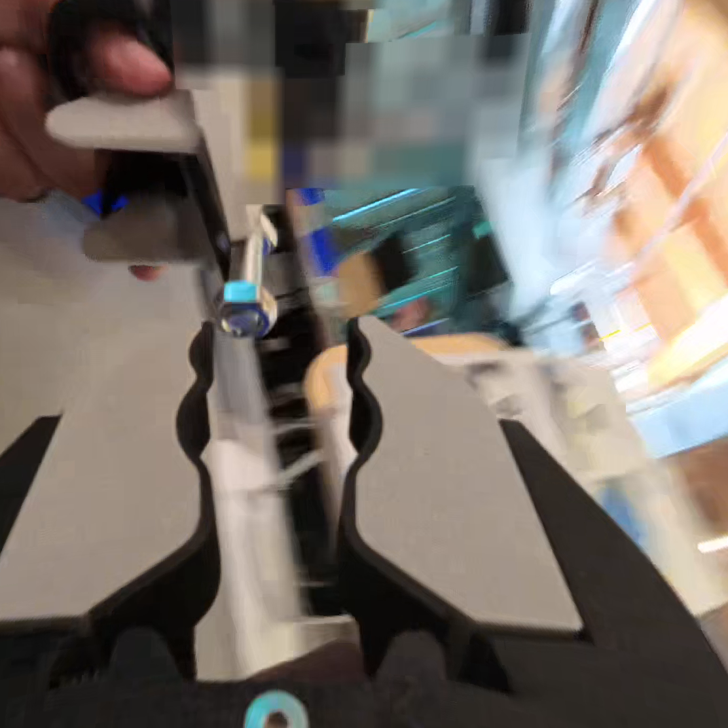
### I'm trying to tell which is farther from the camera, the nut located at column 244, row 314 or the spot at column 706, row 96.
[a] the spot at column 706, row 96
[b] the nut located at column 244, row 314
[a] the spot at column 706, row 96

### I'm trying to tell which is farther from the camera, the spot at column 264, row 225 or the spot at column 30, row 239.
[a] the spot at column 264, row 225
[b] the spot at column 30, row 239
[b] the spot at column 30, row 239

### I'm trying to tell which is farther from the camera, the spot at column 374, row 355 or the spot at column 177, row 615.
[a] the spot at column 374, row 355
[b] the spot at column 177, row 615
[a] the spot at column 374, row 355

### I'm trying to tell which is farther from the camera, the spot at column 637, row 18 or the spot at column 531, row 486.
[a] the spot at column 637, row 18
[b] the spot at column 531, row 486
[a] the spot at column 637, row 18

